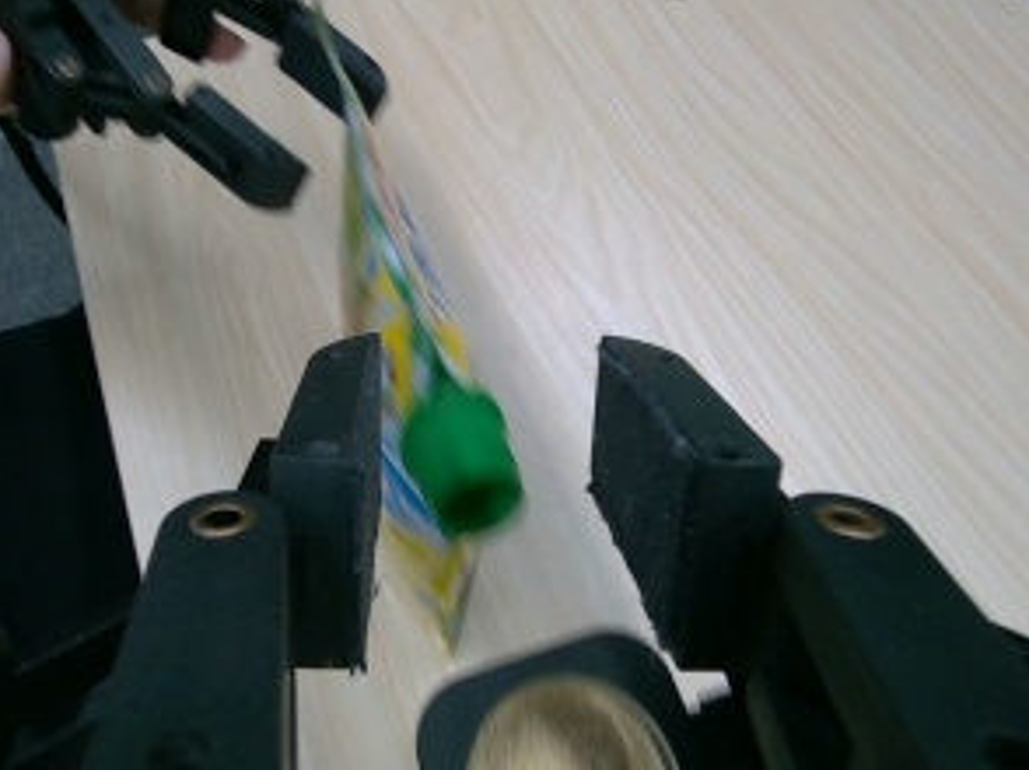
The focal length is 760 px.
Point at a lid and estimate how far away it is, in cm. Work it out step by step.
Position in the image: (456, 435)
Endpoints: (431, 396), (496, 524)
Span in pixels = √((496 - 431)² + (524 - 396)²) = 144 px
True span ≈ 2.5 cm
Depth = focal length × true span / span in pixels = 760 × 2.5 / 144 = 13.2 cm
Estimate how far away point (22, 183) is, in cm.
124.3
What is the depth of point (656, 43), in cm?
45.3
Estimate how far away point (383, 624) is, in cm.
29.6
